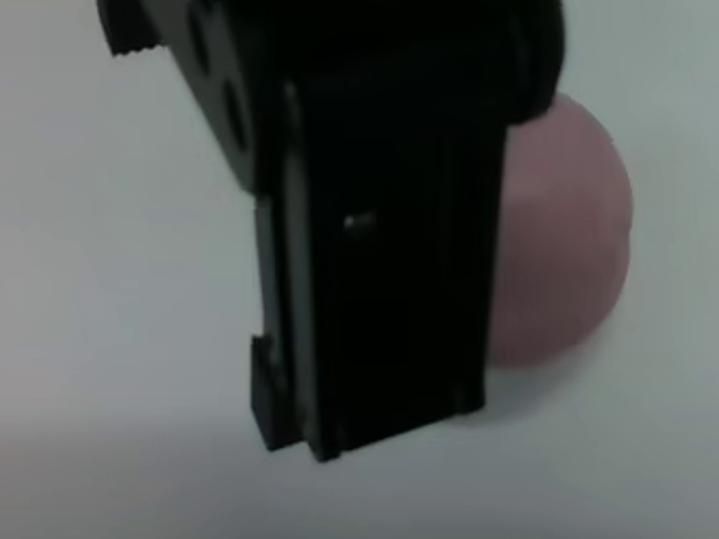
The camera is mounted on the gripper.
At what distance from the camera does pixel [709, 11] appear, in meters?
Somewhere near 0.346 meters.
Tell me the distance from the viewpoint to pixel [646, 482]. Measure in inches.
Its depth is about 13.4 inches.
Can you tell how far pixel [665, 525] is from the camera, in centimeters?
The camera is 33.8 centimeters from pixel [665, 525].
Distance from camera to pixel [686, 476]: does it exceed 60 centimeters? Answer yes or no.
No.
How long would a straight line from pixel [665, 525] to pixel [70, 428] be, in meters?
Looks like 0.163 meters.
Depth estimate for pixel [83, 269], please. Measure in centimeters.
About 36.9 centimeters from the camera.
